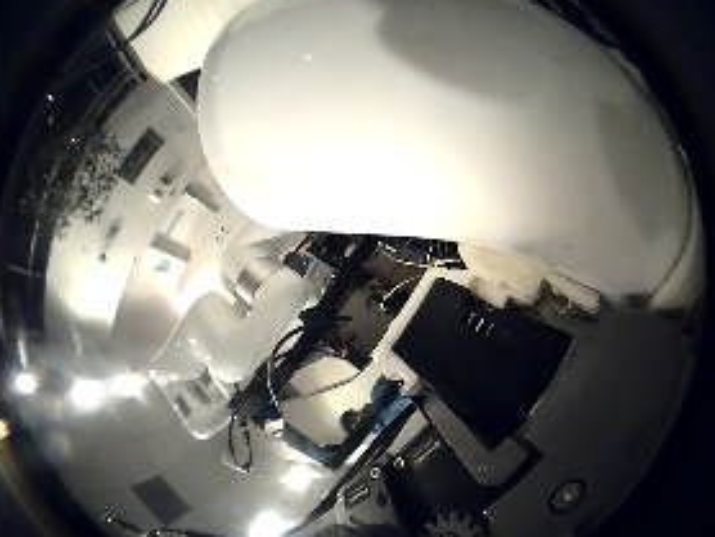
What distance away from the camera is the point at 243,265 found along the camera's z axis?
267 millimetres

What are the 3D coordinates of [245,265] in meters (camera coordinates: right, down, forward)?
(-0.166, -0.005, 0.267)

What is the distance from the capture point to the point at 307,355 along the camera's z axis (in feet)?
0.880

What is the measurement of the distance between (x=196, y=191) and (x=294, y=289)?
3265 mm

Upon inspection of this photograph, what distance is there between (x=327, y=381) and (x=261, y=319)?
4021 millimetres

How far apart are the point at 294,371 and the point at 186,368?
7.41 inches

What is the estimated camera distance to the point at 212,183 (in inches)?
95.69

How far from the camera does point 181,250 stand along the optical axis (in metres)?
2.420

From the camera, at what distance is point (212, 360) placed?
0.703ft

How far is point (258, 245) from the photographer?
0.287 metres

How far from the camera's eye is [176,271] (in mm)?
2438

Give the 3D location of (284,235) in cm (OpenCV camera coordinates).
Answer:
(-11.8, -5.4, 30.3)

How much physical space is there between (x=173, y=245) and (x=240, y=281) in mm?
3349

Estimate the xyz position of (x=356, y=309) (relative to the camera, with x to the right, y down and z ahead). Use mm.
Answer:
(-22, 789, 3710)

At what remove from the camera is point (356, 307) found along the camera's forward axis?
372.2cm

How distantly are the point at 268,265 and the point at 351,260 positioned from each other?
0.142 meters

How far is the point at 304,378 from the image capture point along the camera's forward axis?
3.583 meters

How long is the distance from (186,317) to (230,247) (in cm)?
13.8
